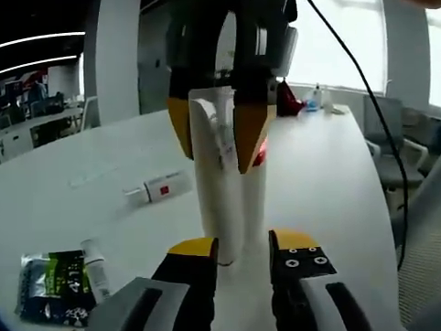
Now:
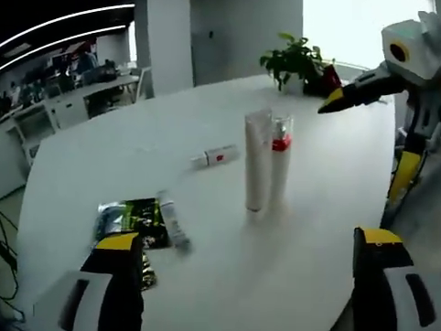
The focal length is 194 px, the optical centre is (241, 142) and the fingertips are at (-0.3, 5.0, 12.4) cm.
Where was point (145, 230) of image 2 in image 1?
[74, 299]
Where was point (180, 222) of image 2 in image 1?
[113, 287]
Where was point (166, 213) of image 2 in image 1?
[94, 275]
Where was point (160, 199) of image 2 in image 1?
[87, 253]
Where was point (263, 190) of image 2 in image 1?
[232, 234]
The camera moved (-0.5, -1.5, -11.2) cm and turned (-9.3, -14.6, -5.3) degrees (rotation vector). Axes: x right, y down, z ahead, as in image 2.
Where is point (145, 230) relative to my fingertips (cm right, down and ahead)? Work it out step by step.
Same point in image 1: (74, 299)
Lens distortion: too large to triangulate
Estimated depth ≈ 27.4 cm
Right of the camera ≈ -16.1 cm
Down from the camera ≈ 14.9 cm
From the fingertips = (right, down, depth) − fingertips = (-16.1, 14.9, 27.4) − (-0.3, 5.0, 12.4) = (-15.8, 9.9, 15.0) cm
If I closed now, would that point be between the fingertips? no
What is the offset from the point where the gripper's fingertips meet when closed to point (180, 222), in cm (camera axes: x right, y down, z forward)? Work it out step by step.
Same point in image 1: (113, 287)
Lens distortion: too large to triangulate
Estimated depth ≈ 30.0 cm
Right of the camera ≈ -10.4 cm
Down from the camera ≈ 13.6 cm
From the fingertips = (right, down, depth) − fingertips = (-10.4, 13.6, 30.0) − (-0.3, 5.0, 12.4) = (-10.1, 8.6, 17.6) cm
If I closed now, would that point be between the fingertips? no
